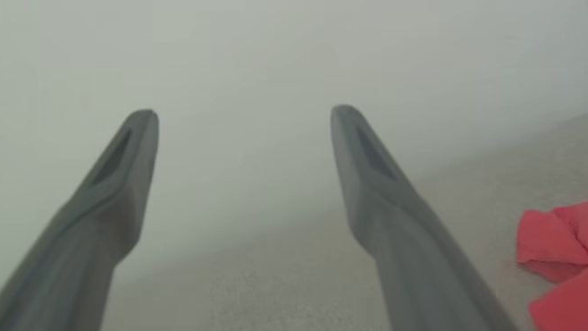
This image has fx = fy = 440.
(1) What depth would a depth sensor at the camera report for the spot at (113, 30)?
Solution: 51.9 cm
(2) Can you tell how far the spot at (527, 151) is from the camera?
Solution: 53.8 cm
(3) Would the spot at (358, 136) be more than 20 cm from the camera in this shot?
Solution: no
